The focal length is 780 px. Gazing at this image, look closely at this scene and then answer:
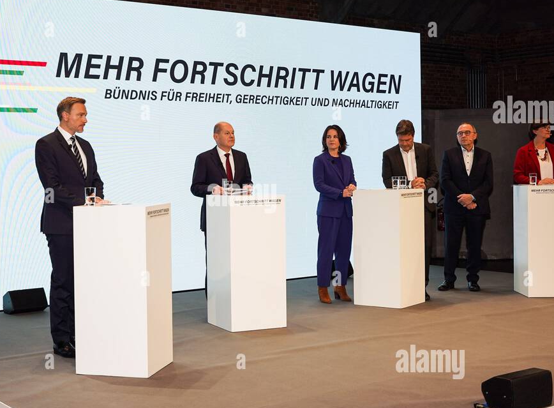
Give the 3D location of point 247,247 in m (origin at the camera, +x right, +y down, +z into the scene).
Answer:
(-0.20, 0.29, 5.17)

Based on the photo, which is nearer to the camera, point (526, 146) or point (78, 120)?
point (78, 120)

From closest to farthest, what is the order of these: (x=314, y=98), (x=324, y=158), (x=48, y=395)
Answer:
1. (x=48, y=395)
2. (x=324, y=158)
3. (x=314, y=98)

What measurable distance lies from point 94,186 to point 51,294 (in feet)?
2.33

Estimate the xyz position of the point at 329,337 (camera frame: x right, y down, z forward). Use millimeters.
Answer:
(336, 854, 4959)

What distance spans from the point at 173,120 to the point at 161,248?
3057 mm

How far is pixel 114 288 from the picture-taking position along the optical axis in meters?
4.03

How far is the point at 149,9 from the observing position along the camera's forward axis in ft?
23.0

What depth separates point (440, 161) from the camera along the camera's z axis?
10.4m

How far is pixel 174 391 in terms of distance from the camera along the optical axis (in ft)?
12.4

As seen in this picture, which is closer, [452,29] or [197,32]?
[197,32]

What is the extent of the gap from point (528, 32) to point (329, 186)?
7091 mm

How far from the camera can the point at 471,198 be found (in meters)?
6.58

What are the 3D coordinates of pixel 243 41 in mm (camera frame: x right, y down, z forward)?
(-327, -1578, 7560)

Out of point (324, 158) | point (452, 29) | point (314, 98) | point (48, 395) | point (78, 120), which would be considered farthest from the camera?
point (452, 29)

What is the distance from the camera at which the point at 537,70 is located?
11.8 meters

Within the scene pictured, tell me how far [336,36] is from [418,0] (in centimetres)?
325

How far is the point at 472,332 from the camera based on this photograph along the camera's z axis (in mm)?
5025

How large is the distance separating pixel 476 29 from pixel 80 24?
7.33 metres

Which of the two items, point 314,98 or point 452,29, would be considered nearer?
point 314,98

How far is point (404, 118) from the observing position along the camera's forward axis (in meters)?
8.86

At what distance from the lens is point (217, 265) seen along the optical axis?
5.32 meters

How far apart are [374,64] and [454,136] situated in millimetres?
1969
